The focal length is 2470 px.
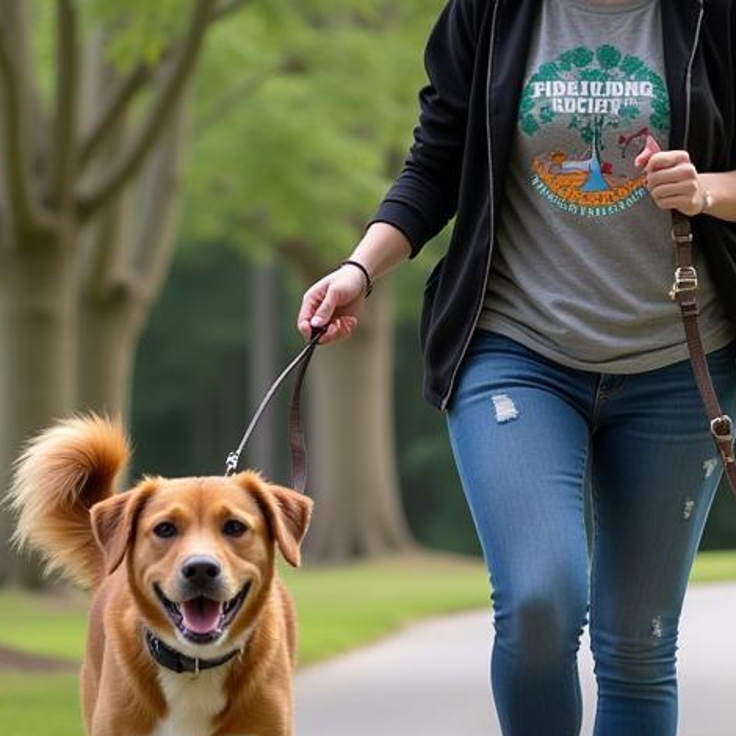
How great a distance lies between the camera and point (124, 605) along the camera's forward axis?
5.58m

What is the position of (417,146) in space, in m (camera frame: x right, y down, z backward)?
(0.11, -0.51, -5.64)

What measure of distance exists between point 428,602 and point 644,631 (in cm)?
1913

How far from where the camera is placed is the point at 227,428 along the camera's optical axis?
59.4 m

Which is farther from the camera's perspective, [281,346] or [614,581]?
[281,346]

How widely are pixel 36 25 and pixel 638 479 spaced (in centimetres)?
2432

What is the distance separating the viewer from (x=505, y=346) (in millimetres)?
5400

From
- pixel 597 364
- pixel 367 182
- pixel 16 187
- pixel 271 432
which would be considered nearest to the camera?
pixel 597 364

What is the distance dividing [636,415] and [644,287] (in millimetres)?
282

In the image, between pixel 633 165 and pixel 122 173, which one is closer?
pixel 633 165

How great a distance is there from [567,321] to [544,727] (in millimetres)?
876

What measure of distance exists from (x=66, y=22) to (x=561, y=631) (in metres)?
16.2

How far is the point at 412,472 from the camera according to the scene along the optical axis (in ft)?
189

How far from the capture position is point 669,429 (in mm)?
5395

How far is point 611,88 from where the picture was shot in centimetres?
539

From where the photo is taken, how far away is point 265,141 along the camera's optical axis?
96.2 ft

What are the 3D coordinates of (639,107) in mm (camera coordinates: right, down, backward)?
(591, -567, -5371)

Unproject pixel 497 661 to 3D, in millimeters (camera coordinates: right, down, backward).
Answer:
(279, 633, -5331)

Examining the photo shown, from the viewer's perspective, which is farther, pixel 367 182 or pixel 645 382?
pixel 367 182

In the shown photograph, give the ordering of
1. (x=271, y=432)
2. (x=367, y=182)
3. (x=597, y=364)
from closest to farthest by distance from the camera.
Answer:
(x=597, y=364) < (x=367, y=182) < (x=271, y=432)

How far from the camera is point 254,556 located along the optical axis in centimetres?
547

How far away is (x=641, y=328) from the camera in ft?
17.5

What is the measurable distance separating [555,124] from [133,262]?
19807 mm
